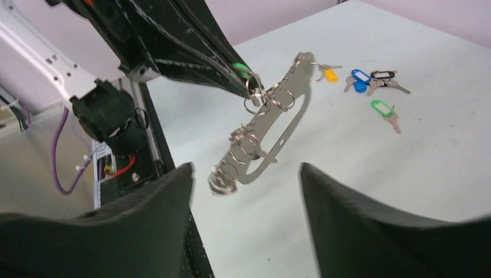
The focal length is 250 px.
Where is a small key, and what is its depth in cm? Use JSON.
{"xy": [350, 80], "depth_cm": 53.5}
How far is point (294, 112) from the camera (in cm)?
50.2
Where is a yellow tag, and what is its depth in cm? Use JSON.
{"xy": [331, 76], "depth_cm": 55.5}
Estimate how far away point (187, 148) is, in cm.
49.2
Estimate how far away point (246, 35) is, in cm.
79.3
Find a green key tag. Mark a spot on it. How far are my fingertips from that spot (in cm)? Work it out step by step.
Where the fingertips would meet: pixel (246, 168), depth: about 14.9 cm
Green key tag: pixel (383, 108), depth: about 46.8 cm
Forward = object depth - fingertip depth = 46.8 - 14.9 = 31.9 cm
Right of the fingertips: about 25.7 cm
Down from the fingertips: about -7.6 cm
Distance = sqrt(forward^2 + right^2 + down^2) = sqrt(31.9^2 + 25.7^2 + (-7.6)^2) = 41.7 cm
